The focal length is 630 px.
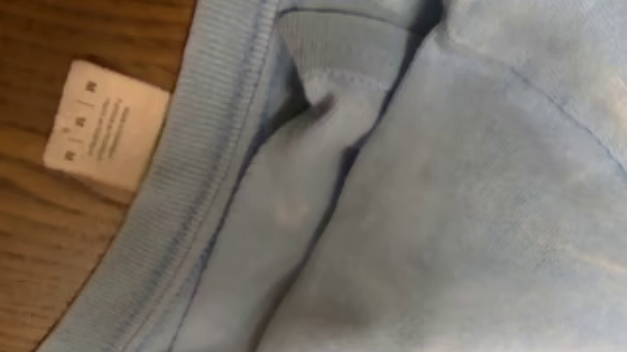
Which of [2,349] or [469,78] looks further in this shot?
[2,349]

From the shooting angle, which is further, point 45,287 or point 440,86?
point 45,287

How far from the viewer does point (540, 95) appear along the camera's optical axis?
0.134 meters

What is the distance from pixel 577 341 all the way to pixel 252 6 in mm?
113

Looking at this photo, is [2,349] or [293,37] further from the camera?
[2,349]

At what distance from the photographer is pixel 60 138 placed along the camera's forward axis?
0.475 ft

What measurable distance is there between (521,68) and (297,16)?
4.7 cm

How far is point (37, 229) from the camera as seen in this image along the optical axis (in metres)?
0.155

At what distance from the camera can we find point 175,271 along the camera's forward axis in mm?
159

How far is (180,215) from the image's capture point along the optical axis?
0.504 feet

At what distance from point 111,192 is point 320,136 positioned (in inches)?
2.19

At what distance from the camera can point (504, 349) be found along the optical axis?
0.158 meters

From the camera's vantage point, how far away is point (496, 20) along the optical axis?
0.417 feet

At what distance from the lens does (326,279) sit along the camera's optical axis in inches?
6.02

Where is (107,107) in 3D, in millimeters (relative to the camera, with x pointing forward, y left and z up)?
(144, 47, 15)

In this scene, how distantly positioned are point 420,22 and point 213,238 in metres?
0.070

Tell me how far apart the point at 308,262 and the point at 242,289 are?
19 millimetres

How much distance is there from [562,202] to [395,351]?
0.176ft

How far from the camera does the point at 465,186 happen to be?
0.139 m

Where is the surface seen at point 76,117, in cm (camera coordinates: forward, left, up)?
(14.4, 5.4, 1.3)

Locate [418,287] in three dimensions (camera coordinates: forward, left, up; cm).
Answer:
(14.8, -2.5, -2.7)
